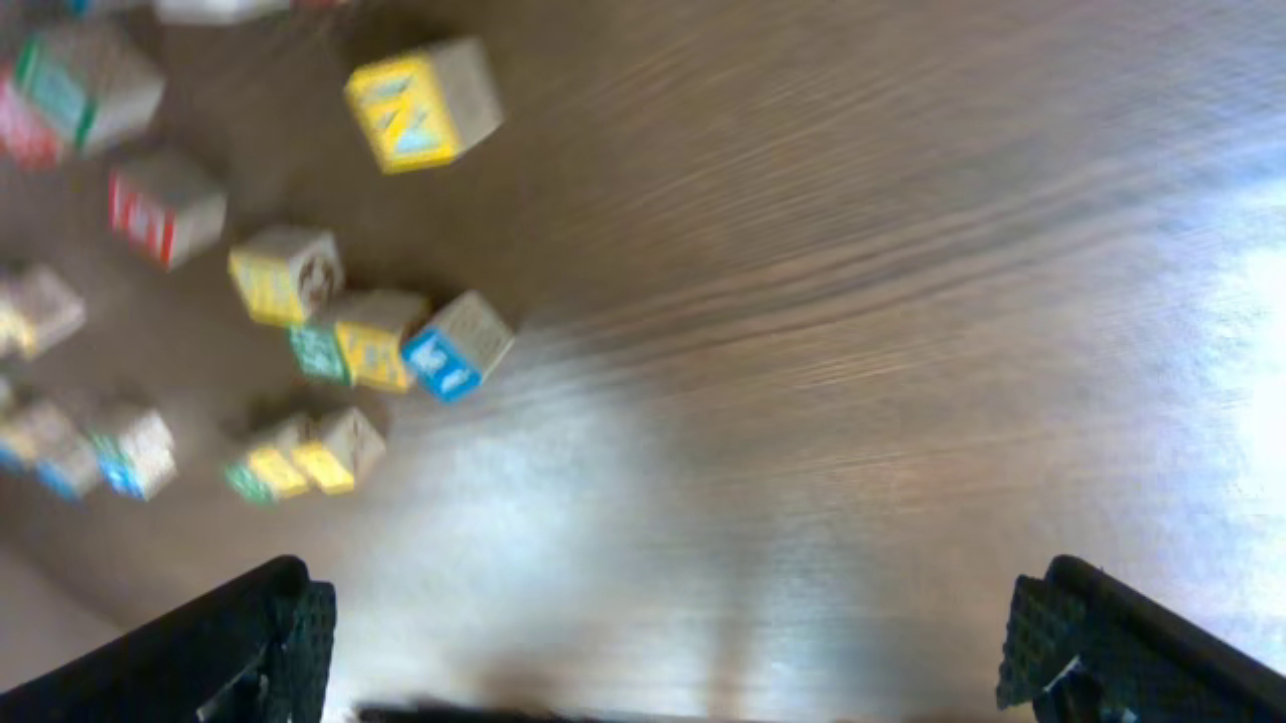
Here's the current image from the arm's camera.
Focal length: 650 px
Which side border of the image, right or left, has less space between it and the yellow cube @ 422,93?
left
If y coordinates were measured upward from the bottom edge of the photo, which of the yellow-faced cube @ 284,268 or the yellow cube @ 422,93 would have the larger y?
the yellow cube
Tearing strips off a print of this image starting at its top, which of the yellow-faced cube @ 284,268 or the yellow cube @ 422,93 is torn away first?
the yellow cube
